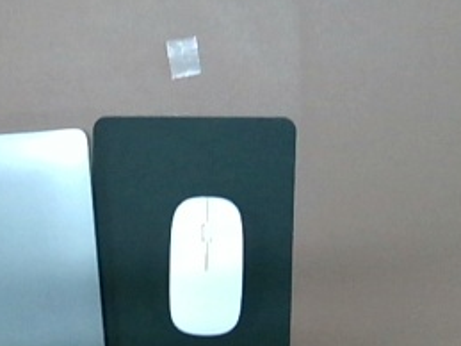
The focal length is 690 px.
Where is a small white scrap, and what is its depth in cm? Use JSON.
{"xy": [180, 49], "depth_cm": 54.9}
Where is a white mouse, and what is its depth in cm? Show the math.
Position in the image: (209, 222)
Edges: (206, 197), (206, 336)
Apparent size = 336 − 197 = 139 px
Physical size ≈ 11.3 cm
Distance from the camera = focal length × physical size / apparent size = 690 × 11.3 / 139 = 56.1 cm
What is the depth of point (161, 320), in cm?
57.5
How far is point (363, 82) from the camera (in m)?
0.545
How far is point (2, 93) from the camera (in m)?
0.562
